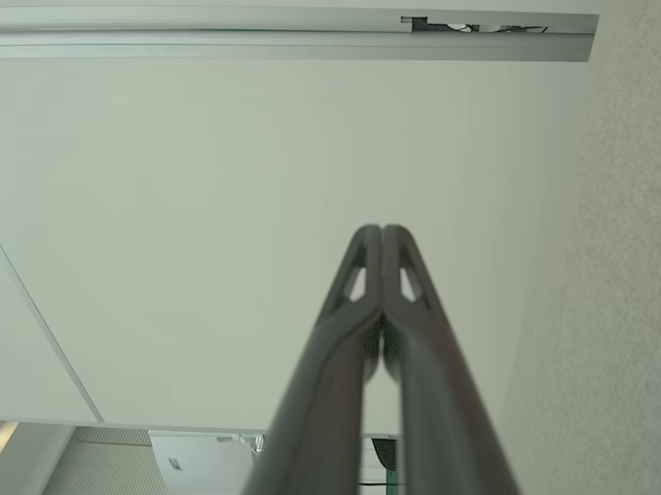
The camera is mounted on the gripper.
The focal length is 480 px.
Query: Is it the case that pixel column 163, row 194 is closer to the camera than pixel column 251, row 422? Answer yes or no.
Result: Yes
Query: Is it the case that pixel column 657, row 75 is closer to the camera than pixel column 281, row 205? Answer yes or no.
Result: Yes
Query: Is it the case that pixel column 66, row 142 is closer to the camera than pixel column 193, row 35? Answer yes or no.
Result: No
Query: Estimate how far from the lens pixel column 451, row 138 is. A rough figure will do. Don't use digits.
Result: Seventy-one centimetres
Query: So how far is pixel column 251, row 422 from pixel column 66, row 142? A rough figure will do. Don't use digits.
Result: Eighty-two centimetres
